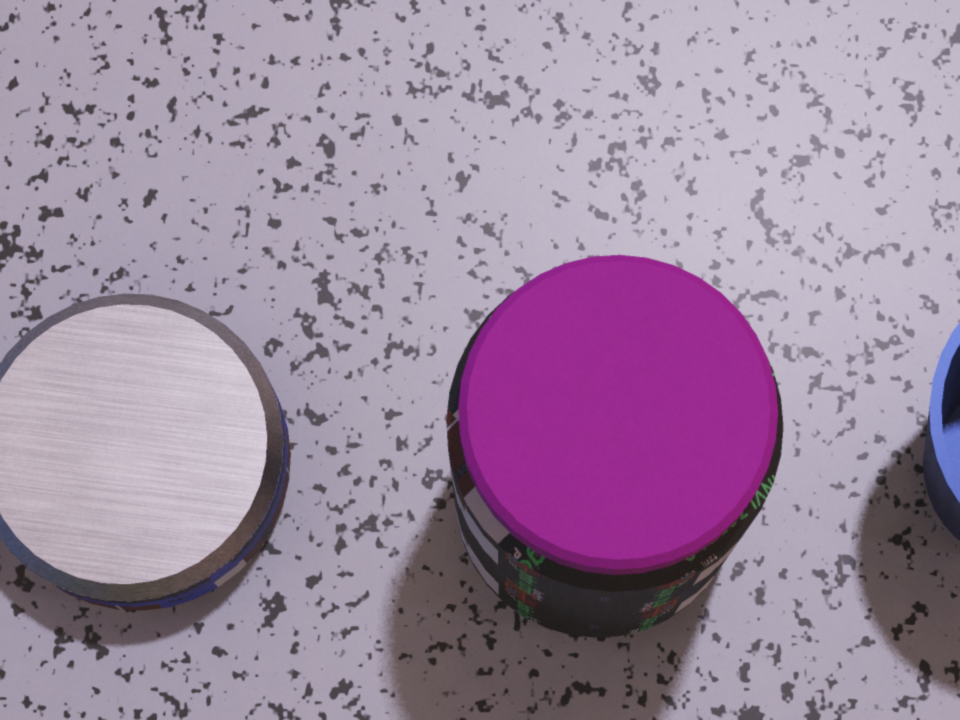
Input: How much larger is the depth of the can at (138, 452) than that of the jar at (610, 443), in mm? Number only.
Output: 112
Input: Find the depth of point (191, 315). Measure in mm. Number only.
Output: 717
Input: Estimate how far the jar at (610, 443) lies from the can at (138, 452) in the physical scene. Measure in mm. Number only.
Output: 166
Input: Depth estimate for point (462, 363), please. Measure in mm. Number only.
Output: 620
Input: What is the distance between the camera and point (687, 285), in mm? Number only.
Output: 604
Input: What depth does the camera see point (519, 361) at, in mm? Number only.
Output: 601
Input: Is point (369, 239) farther from the camera than point (671, 519), or is it the other way around?
Output: point (369, 239)
Input: Depth to point (672, 23), please. Measure in mm. Number only.
Output: 768
